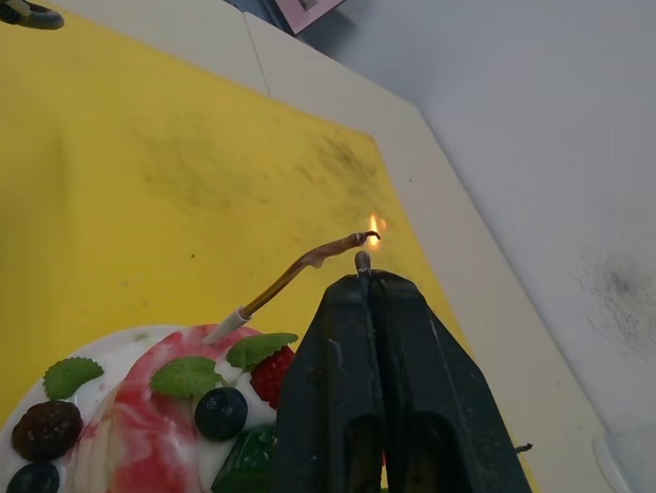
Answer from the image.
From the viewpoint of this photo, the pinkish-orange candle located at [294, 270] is 13cm away.
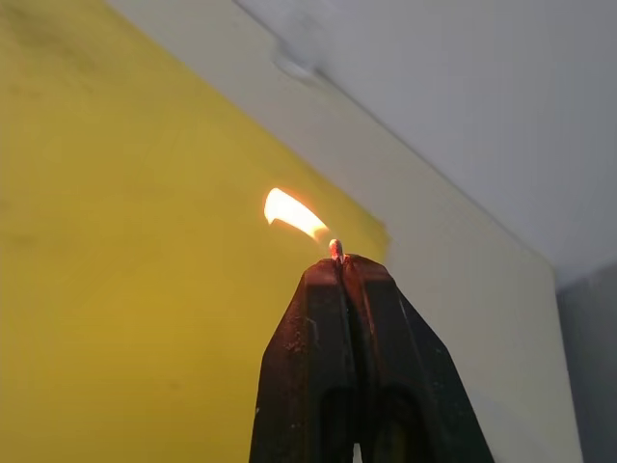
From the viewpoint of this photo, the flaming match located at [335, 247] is 11cm away.
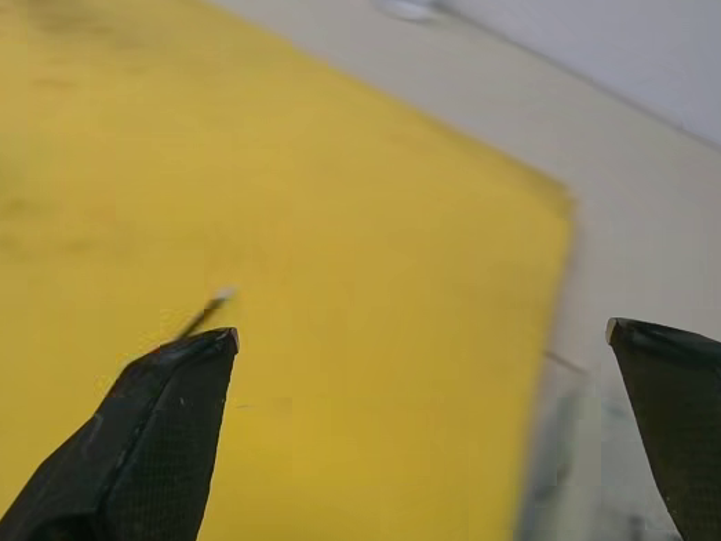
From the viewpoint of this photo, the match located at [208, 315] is 23cm away.
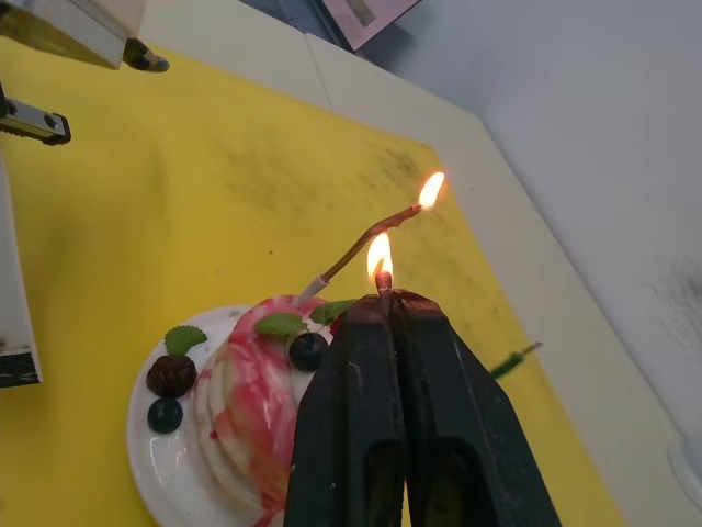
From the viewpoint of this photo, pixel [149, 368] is 19cm away.
